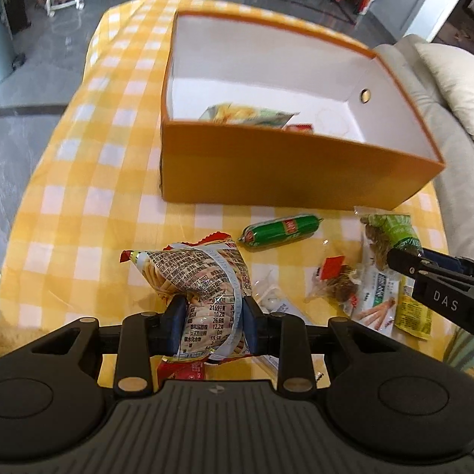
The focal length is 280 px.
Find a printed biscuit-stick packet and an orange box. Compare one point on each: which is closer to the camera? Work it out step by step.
Printed biscuit-stick packet: at (209, 270), depth ≈ 14.1 cm
Orange box: at (370, 153), depth ≈ 21.1 cm
Depths: 14.1 < 21.1
Closer to the camera: printed biscuit-stick packet
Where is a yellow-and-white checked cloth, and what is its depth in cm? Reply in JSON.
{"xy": [92, 203], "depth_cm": 26.6}
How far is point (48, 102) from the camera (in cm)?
81.7
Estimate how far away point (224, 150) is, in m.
0.21
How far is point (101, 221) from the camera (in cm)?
26.1
